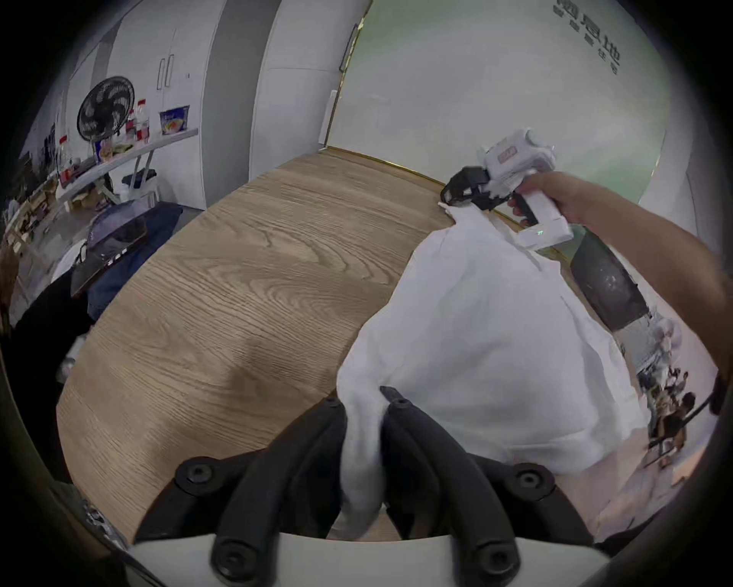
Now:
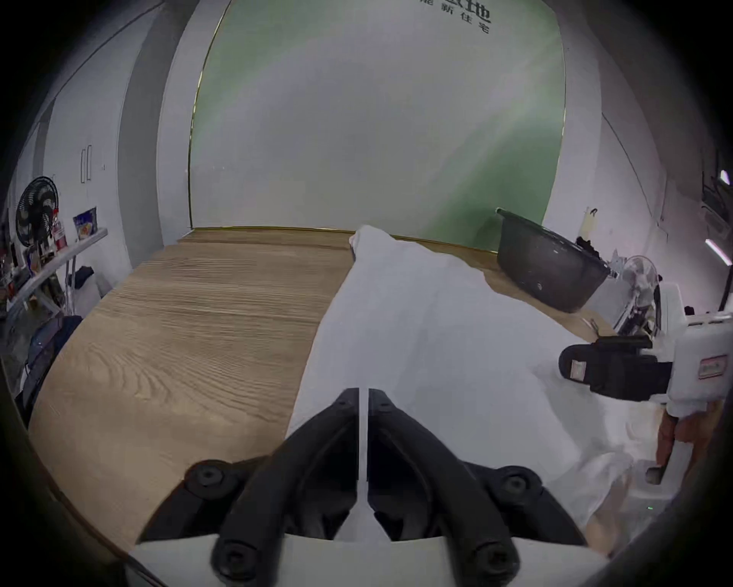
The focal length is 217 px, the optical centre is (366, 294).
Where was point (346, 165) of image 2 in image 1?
[484, 143]
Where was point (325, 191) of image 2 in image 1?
[461, 157]
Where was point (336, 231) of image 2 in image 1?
hidden
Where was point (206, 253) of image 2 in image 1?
[362, 173]
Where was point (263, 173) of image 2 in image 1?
[414, 122]
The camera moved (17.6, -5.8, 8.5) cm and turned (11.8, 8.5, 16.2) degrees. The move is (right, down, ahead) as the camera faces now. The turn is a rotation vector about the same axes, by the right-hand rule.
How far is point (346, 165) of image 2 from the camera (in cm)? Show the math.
Match in image 1: (484, 143)
Lens distortion: too large to triangulate
Estimated depth ~ 44.5 cm
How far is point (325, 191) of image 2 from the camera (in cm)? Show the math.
Match in image 1: (461, 157)
Lens distortion: too large to triangulate
Estimated depth ~ 46.8 cm
